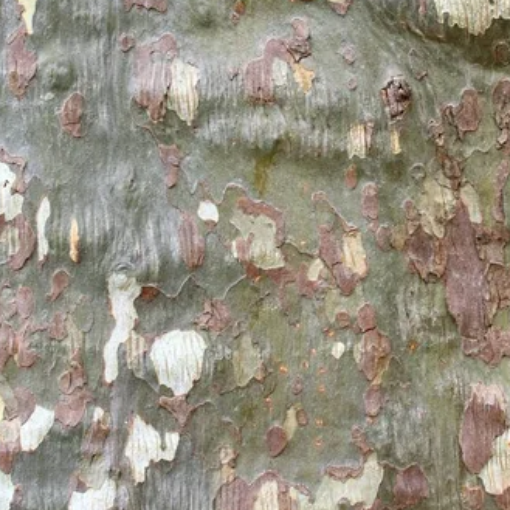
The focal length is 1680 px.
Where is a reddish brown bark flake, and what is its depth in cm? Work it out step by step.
Location: (465, 276)
Endpoints: (459, 202), (472, 337)
Apparent span = √((472 - 459)² + (337 - 202)²) = 136 px
Real span ≈ 10.1 cm
Distance from the camera = focal length × real span / apparent span = 1680 × 10.1 / 136 = 124.8 cm
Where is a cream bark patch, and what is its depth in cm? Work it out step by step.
Location: (121, 320)
Endpoints: (110, 382), (127, 275)
Apparent span = √((127 - 110)² + (382 - 275)²) = 108 px
Real span ≈ 7.8 cm
Distance from the camera = focal length × real span / apparent span = 1680 × 7.8 / 108 = 121.3 cm
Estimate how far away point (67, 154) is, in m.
1.216
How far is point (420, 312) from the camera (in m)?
1.241
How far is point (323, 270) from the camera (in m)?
1.219
